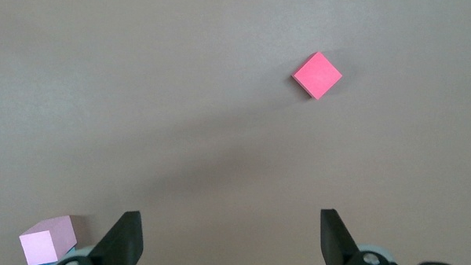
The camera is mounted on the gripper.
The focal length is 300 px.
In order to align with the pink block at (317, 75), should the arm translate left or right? right
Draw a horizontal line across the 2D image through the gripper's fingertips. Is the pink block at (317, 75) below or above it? above
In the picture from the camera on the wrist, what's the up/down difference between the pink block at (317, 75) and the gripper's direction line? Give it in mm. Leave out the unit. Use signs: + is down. -66
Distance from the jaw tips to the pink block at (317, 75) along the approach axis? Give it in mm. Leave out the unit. 359
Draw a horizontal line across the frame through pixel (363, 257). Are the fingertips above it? yes
